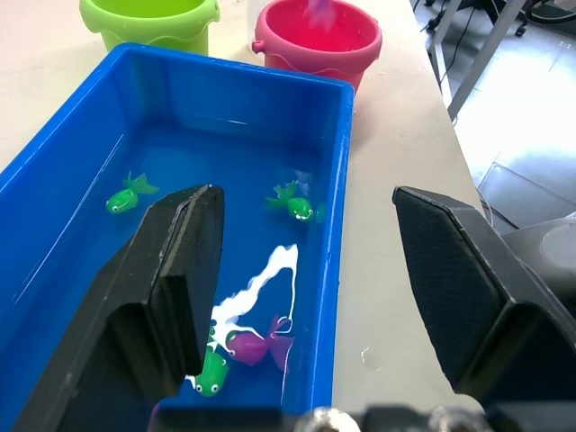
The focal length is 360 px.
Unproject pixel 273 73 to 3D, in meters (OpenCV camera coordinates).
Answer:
(-0.012, -0.110, 0.276)

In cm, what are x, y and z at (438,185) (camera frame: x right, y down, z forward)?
(14.7, -2.8, 34.5)

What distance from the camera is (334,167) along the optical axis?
0.226 m

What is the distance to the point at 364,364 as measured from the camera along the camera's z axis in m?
0.219

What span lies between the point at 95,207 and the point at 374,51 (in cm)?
26.2

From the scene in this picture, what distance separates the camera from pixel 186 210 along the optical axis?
0.071 m

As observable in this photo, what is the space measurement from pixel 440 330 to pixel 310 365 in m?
0.098

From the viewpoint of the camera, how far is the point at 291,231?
10.13 inches

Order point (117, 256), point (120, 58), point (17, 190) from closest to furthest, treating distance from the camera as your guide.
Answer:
1. point (117, 256)
2. point (17, 190)
3. point (120, 58)

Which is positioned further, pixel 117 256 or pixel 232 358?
pixel 232 358

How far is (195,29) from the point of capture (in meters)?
0.296

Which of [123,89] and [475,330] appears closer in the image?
[475,330]

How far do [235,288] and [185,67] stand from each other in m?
0.176

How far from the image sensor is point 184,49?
1.000ft

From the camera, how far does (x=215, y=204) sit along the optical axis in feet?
0.279

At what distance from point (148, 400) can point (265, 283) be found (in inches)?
6.71

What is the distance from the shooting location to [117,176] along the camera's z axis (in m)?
0.268

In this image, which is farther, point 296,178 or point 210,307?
point 296,178

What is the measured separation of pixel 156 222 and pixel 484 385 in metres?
0.068

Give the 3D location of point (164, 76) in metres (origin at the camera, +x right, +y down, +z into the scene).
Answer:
(-0.100, -0.111, 0.283)

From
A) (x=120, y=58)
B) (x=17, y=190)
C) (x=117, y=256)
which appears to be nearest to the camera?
(x=117, y=256)

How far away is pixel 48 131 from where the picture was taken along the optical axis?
0.685ft

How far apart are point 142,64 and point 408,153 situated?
265mm
